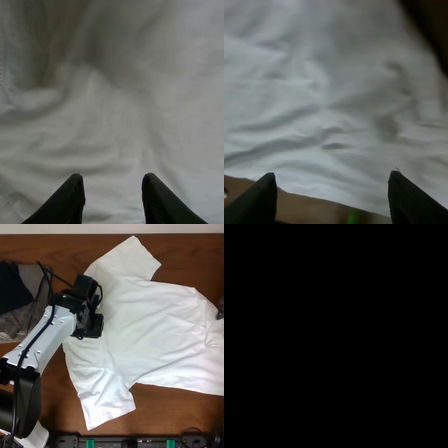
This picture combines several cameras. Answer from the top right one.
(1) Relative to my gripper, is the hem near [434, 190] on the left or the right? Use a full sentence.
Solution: For alignment with the hem near [434, 190], the direction of travel is right.
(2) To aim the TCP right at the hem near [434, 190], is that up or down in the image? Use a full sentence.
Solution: Per the wrist feed, pointing the jaws at the hem near [434, 190] needs a move down.
